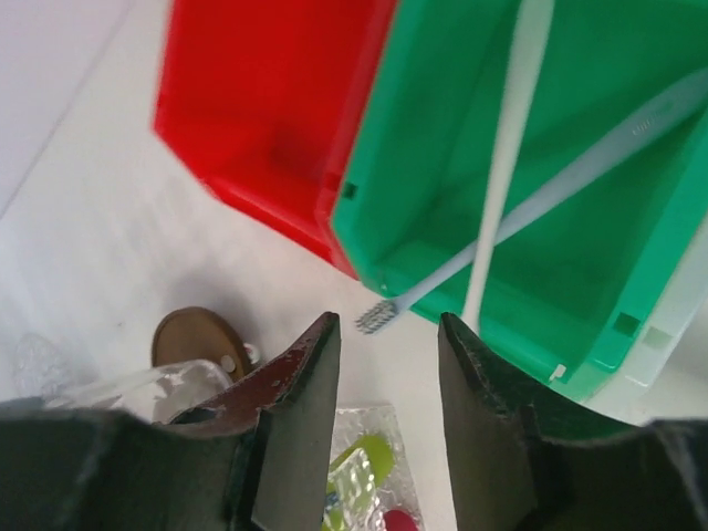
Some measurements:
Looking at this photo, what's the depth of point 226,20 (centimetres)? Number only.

24.7

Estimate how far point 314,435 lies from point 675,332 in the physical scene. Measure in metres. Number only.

0.117

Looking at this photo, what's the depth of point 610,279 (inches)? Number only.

8.5

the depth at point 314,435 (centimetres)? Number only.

9.2

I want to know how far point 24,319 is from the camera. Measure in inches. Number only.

21.0

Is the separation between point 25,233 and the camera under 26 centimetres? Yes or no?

No.

